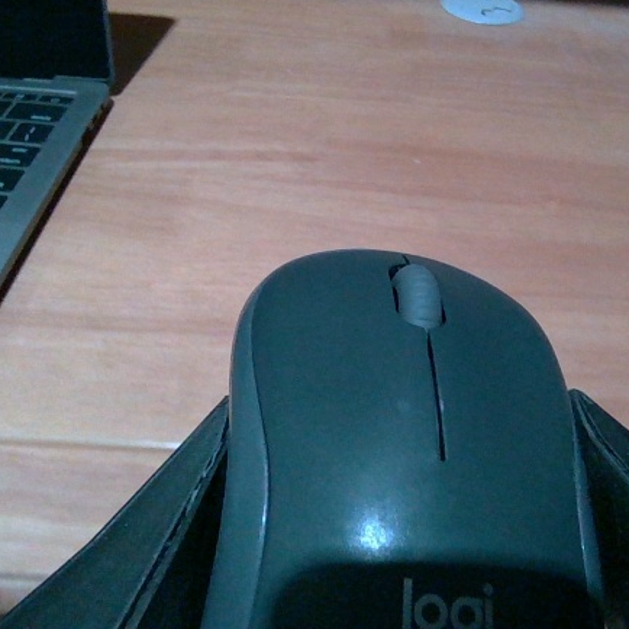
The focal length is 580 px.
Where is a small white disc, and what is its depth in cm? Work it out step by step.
Location: (480, 5)
Opposite edges: (440, 2), (524, 12)
Apparent span = √((524 − 440)² + (12 − 2)²) = 85 px
Real span ≈ 6.9 cm
Depth = focal length × real span ÷ apparent span = 580 × 6.9 ÷ 85 = 47.1 cm
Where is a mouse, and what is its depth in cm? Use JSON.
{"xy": [396, 493], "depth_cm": 7.1}
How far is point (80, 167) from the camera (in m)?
0.28
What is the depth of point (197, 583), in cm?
7.4
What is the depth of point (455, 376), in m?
0.08
